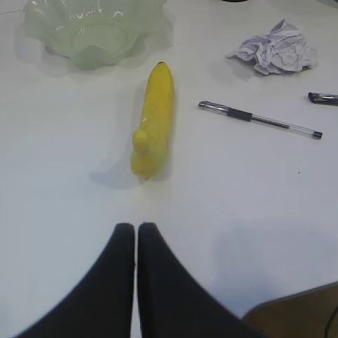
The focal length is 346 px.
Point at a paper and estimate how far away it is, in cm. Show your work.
Location: (275, 48)
Edge pixels: (260, 34), (282, 74)
Apparent size = √((282 - 260)² + (74 - 34)²) = 46 px
Physical size ≈ 6.5 cm
Depth = focal length · physical size / apparent size = 346 · 6.5 / 46 = 48.9 cm
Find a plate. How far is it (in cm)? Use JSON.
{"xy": [146, 13], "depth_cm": 55.6}
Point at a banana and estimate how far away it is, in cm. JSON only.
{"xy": [155, 124], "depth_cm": 40.5}
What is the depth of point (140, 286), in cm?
10.2
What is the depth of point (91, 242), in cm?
35.8
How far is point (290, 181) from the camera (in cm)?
38.9
